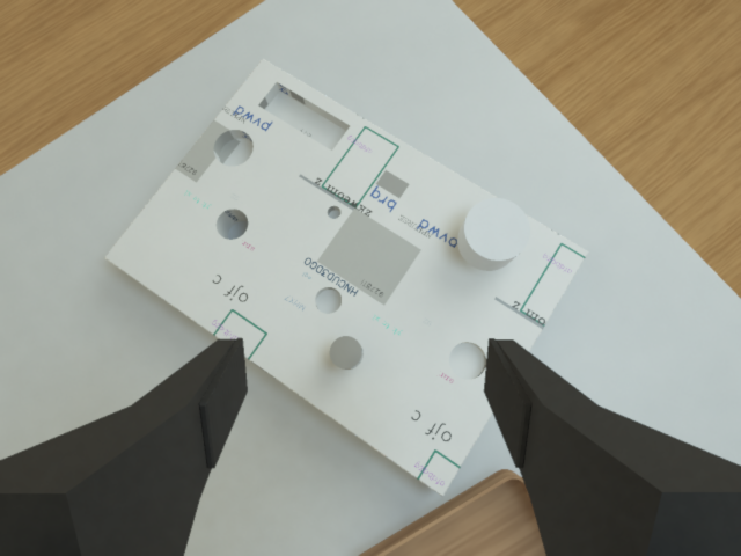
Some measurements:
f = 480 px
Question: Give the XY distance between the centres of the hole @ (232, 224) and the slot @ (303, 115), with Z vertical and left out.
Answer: about 72 mm

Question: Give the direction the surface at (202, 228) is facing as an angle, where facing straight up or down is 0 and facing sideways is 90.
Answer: about 0°

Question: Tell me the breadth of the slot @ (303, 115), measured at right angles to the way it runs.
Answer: about 18 mm

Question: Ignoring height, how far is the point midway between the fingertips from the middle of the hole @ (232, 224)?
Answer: about 107 mm

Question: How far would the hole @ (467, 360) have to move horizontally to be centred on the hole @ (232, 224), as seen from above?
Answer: about 140 mm

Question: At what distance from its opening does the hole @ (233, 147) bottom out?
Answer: about 10 mm

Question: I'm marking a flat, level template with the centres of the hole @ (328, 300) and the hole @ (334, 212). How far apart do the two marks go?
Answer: about 47 mm

